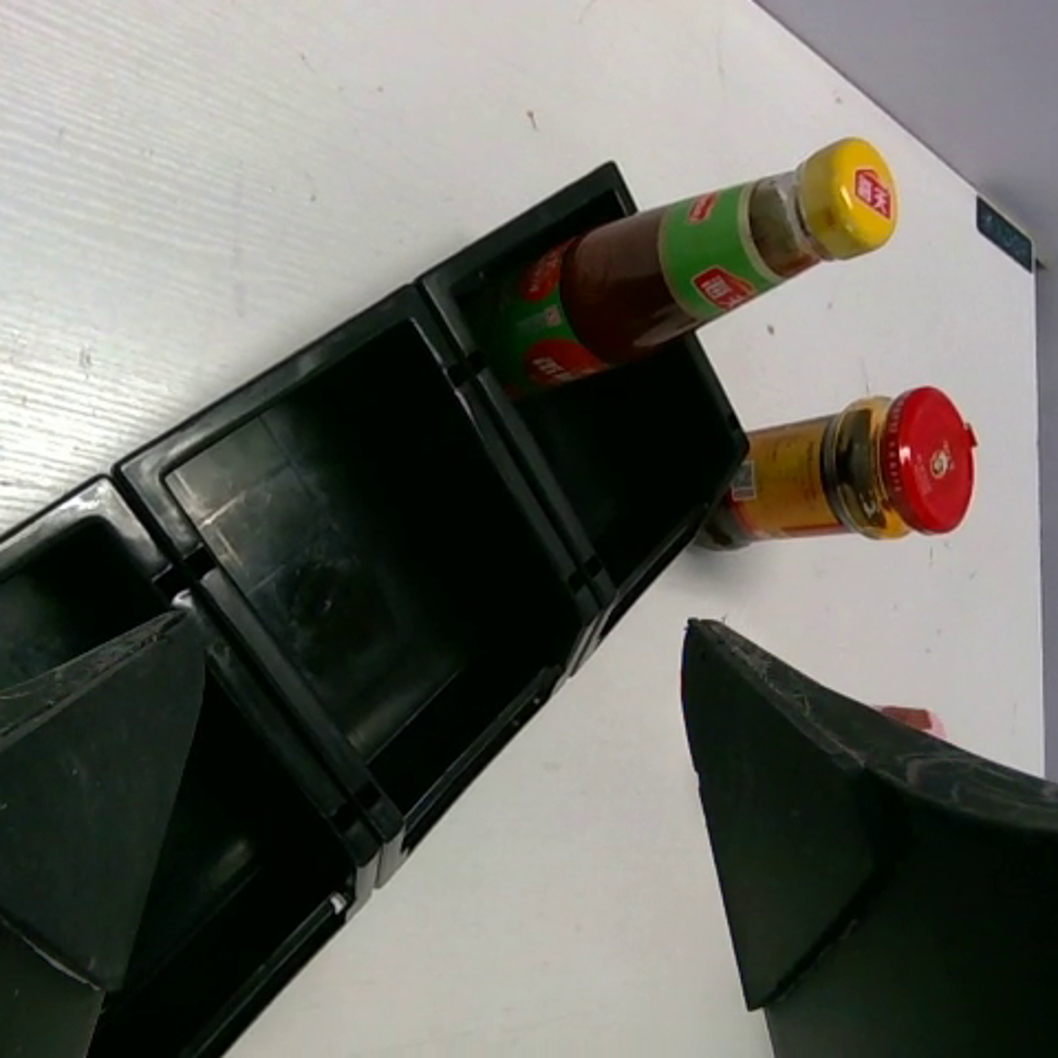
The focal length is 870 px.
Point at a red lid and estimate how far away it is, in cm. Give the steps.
Location: (929, 439)
Edges: (929, 386), (929, 532)
Apparent size = 532 − 386 = 146 px
True size ≈ 6.5 cm
Distance = focal length × true size / apparent size = 870 × 6.5 / 146 = 38.7 cm
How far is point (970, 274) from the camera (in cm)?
71.1
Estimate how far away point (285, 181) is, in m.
0.354
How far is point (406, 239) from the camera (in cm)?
38.7
